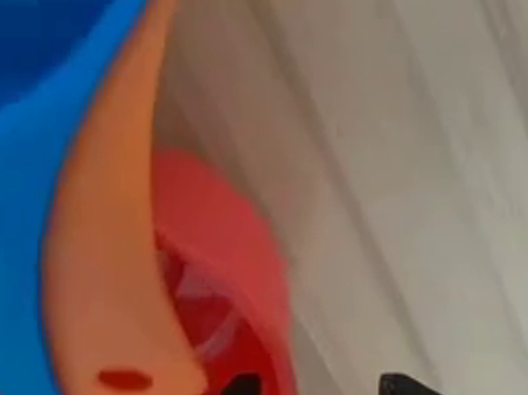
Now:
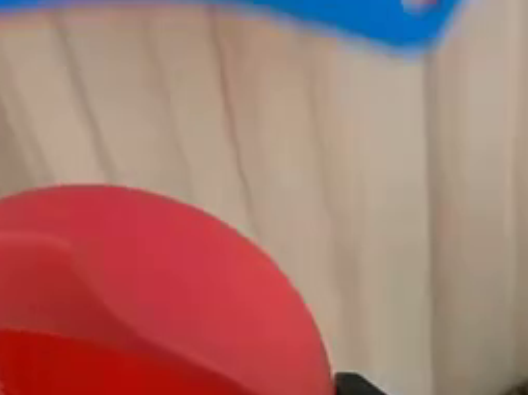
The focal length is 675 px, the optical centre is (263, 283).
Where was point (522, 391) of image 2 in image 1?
out of view
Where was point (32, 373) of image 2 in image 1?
out of view
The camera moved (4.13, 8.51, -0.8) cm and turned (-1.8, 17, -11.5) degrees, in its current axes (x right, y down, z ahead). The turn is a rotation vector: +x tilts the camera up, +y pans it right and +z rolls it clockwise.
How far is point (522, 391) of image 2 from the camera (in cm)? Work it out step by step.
Same point in image 1: out of view, so can't triangulate
Estimated depth: about 24.8 cm
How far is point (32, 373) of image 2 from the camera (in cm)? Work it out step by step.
Same point in image 1: out of view, so can't triangulate
Estimated depth: about 12.1 cm
